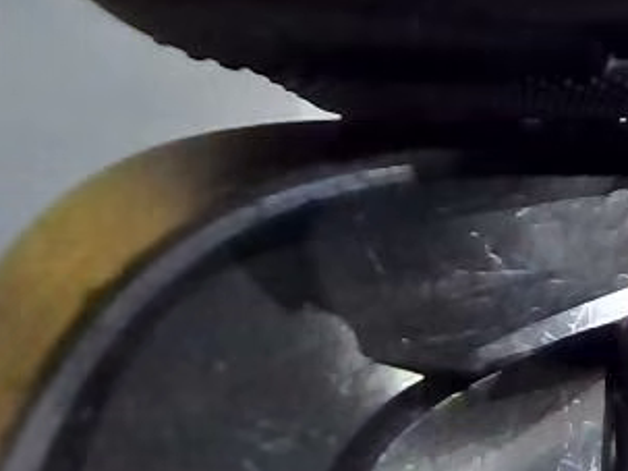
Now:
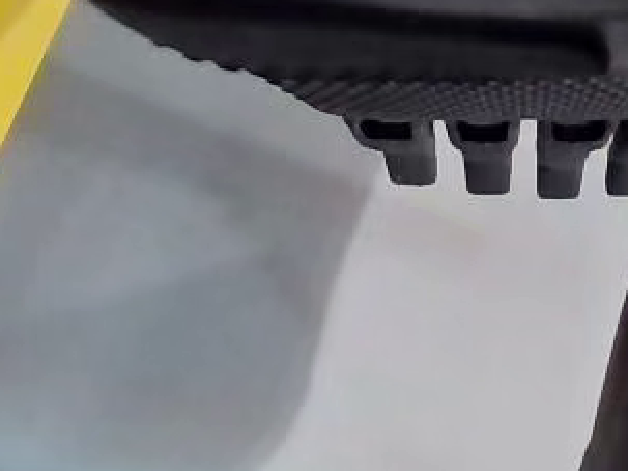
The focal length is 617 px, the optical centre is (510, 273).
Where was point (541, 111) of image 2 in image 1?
on the gripper
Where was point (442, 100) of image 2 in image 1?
on the gripper
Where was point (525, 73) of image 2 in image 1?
on the gripper
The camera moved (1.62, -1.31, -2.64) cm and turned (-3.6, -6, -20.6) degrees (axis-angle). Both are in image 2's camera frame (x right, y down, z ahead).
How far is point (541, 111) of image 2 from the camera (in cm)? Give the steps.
Match in image 1: it moves with the camera, so can't triangulate
Estimated depth: about 8.7 cm
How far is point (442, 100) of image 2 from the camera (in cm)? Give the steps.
Match in image 1: it moves with the camera, so can't triangulate
Estimated depth: about 8.3 cm
